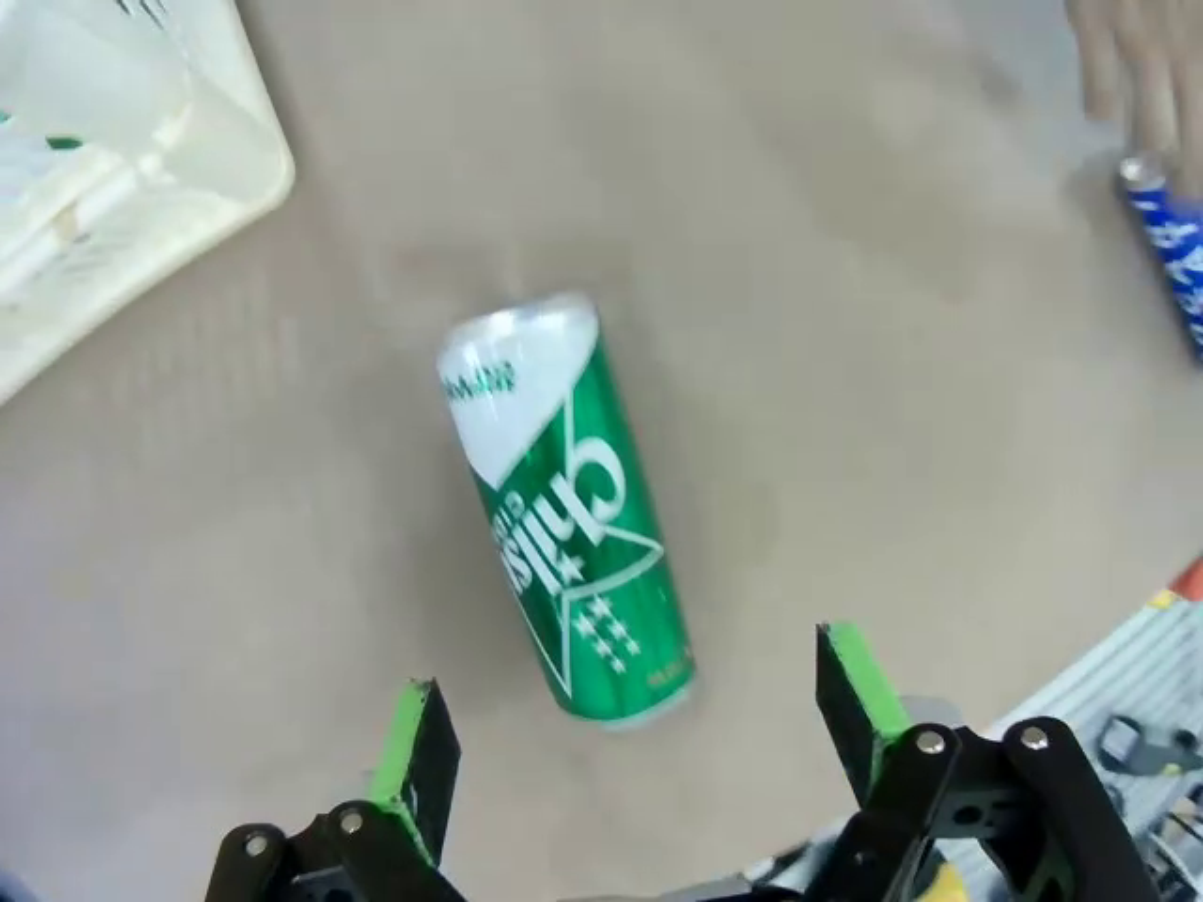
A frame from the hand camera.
Input: What's the z-distance of the green can from the camera? Answer in cm.
Output: Estimated at 19.7 cm.
Input: Before I do anything, I need to know how wide the green can is. Answer in cm.
Output: 4.9 cm
